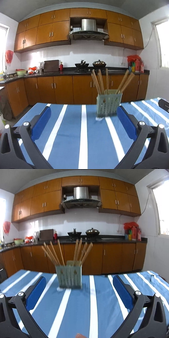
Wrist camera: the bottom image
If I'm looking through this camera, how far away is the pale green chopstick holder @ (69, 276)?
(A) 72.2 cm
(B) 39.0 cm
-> B
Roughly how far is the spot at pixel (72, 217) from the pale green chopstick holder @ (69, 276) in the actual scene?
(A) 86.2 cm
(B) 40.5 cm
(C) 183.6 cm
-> C
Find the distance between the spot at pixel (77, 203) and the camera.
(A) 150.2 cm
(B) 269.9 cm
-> A
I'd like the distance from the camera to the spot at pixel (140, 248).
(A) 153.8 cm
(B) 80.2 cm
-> A
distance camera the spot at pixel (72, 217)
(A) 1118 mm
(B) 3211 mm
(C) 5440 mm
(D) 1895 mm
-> D
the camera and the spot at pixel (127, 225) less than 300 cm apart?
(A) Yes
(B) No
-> A
